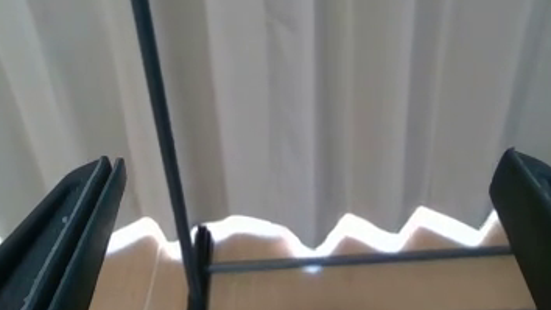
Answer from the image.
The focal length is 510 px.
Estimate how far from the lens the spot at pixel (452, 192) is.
Its depth is about 1.056m.
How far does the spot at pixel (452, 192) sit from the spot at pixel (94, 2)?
roughly 0.777m
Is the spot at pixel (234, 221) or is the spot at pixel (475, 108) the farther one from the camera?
The spot at pixel (234, 221) is further away.
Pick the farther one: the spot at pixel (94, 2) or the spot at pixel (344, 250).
The spot at pixel (344, 250) is more distant.
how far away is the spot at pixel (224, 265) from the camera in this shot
The depth is 1.055m.
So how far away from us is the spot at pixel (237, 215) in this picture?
Close to 1.145m.
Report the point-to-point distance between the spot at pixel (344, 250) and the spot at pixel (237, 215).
I get 0.254m.
